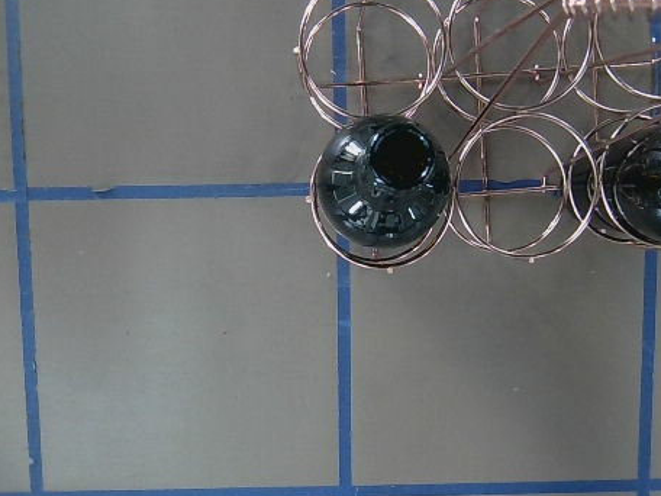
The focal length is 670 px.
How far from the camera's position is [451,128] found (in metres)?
0.512

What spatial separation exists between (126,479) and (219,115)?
296 millimetres

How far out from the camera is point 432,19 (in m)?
0.508

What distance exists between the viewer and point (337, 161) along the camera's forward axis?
35.1cm

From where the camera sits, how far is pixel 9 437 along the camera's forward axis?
531 mm

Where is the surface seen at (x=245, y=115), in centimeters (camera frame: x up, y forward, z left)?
(10.0, 51.4, 6.4)

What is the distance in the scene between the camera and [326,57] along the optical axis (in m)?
0.511

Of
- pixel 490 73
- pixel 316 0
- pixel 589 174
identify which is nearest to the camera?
pixel 589 174

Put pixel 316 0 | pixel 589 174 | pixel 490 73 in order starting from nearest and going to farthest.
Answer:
pixel 589 174 → pixel 316 0 → pixel 490 73

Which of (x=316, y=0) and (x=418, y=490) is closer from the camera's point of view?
(x=316, y=0)

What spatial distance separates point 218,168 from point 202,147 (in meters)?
0.020

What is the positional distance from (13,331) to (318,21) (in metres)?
0.334

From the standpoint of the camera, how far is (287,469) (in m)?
0.529

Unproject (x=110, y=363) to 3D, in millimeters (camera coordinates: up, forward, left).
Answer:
(-90, 526, 172)

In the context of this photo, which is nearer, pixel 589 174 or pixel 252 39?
pixel 589 174

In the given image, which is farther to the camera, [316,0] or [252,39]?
[252,39]

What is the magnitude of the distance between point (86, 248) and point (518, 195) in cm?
33.5

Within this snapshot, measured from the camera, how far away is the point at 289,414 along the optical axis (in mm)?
526

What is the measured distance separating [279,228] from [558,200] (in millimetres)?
217

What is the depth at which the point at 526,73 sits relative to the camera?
1.666 feet

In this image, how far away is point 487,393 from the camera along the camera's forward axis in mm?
523

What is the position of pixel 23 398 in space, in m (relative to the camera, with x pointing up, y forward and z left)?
(-0.118, 0.529, 0.241)

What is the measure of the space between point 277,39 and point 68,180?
0.191 meters
